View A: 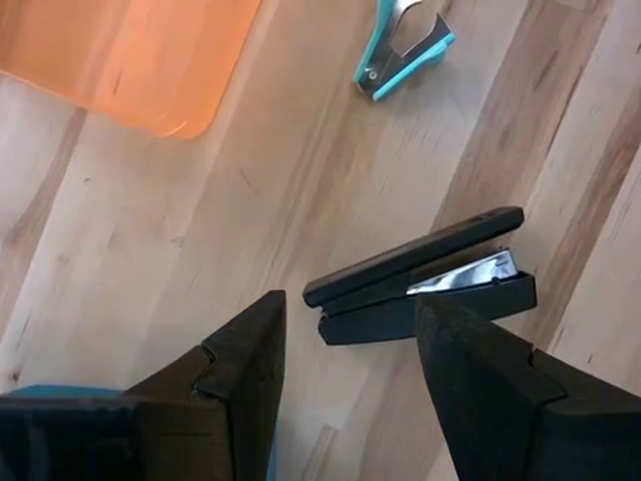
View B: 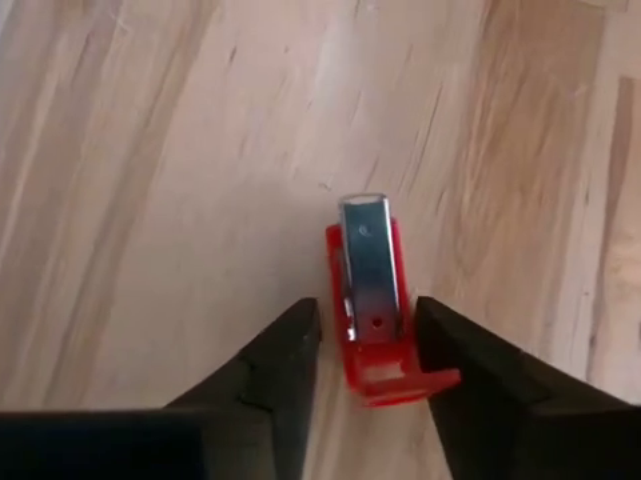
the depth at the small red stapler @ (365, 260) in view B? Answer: 9.4 cm
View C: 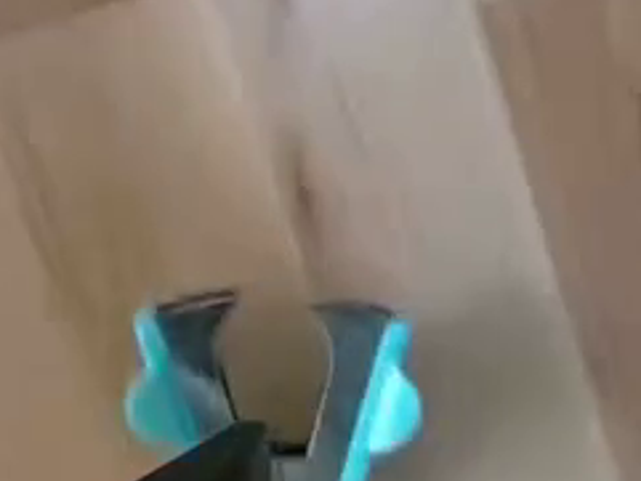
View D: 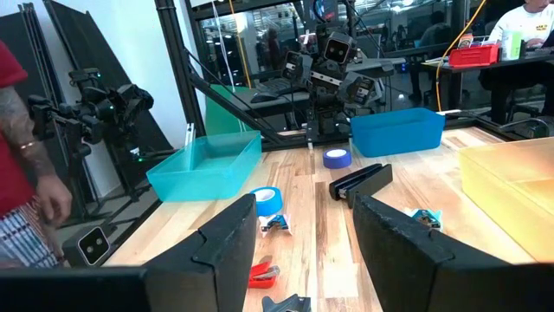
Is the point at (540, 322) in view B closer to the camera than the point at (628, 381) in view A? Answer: yes
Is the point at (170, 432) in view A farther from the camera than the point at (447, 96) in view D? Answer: no
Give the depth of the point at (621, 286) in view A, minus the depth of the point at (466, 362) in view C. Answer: 8.5 cm
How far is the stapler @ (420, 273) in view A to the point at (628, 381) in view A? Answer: 13.8 cm
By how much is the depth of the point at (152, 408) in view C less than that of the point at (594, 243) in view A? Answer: 10.8 cm
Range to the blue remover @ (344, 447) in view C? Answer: 14.3 cm
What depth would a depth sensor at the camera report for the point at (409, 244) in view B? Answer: 11.5 cm
